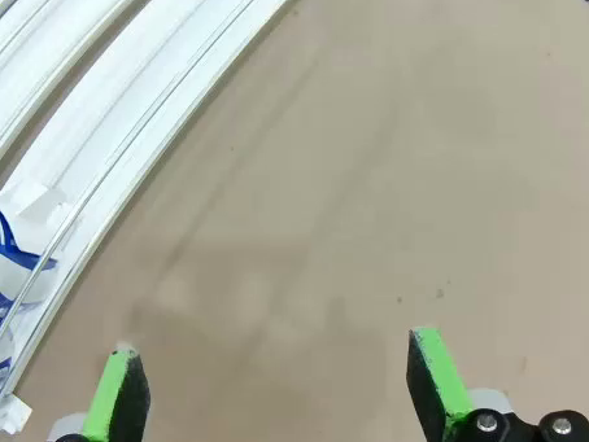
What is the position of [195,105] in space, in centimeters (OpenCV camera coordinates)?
(-5.4, -6.3, 24.7)

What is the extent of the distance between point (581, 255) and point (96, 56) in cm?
34.9

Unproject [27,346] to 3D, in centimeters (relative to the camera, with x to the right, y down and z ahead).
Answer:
(-14.1, 6.6, 21.4)

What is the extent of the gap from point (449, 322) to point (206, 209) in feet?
0.52

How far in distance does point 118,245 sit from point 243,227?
6.8 centimetres

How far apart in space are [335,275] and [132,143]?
132 mm

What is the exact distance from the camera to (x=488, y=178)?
0.942 feet

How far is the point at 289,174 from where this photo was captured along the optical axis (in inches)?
10.28

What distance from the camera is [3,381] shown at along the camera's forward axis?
205 mm

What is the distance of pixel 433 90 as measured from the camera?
0.945 feet

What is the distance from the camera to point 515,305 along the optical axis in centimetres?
27.9

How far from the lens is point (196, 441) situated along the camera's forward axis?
23.1 centimetres

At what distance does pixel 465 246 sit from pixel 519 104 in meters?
0.12

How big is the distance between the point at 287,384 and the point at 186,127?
0.15 metres

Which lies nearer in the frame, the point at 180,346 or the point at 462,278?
the point at 180,346

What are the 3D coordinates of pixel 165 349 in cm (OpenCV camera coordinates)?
(-6.8, 6.8, 23.5)

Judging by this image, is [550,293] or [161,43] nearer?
[161,43]

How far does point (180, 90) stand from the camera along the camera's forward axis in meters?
0.25

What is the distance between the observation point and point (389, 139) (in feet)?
0.91

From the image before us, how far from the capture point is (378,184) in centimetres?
27.1
